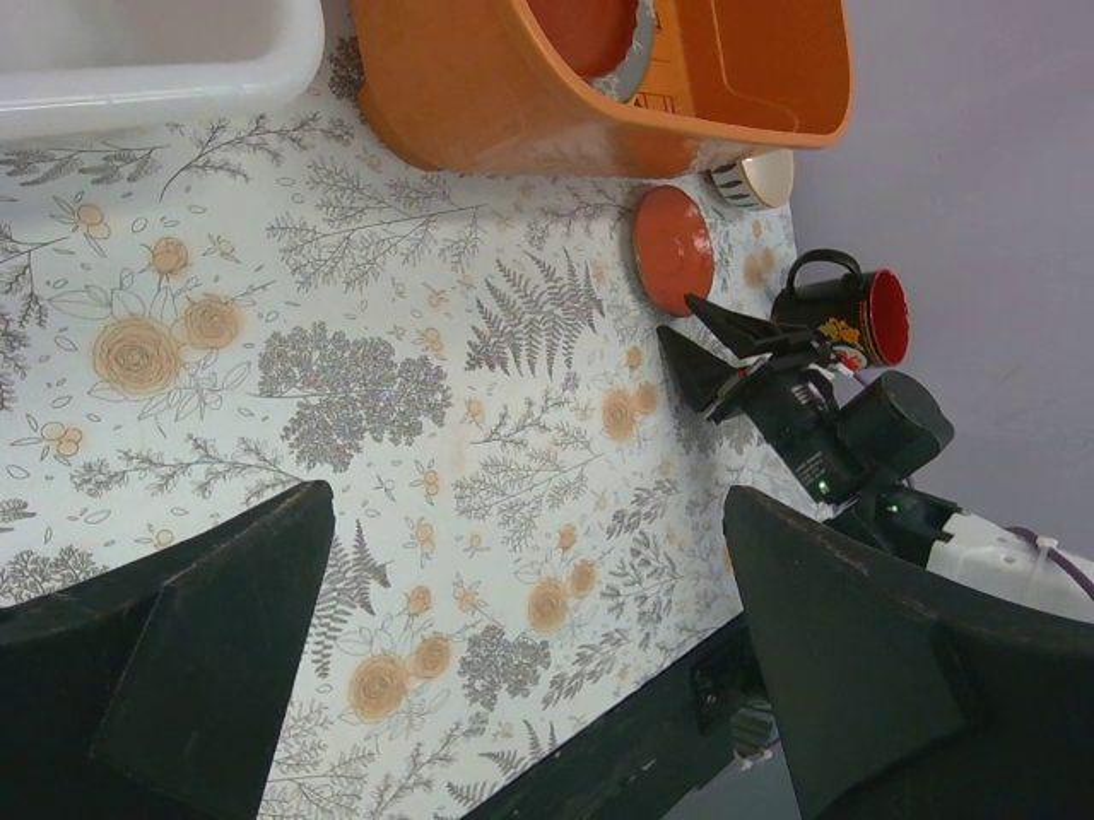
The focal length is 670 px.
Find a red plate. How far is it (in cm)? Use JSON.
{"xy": [674, 251], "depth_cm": 62.0}
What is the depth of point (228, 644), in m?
0.101
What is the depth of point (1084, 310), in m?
0.657
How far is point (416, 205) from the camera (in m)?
0.451
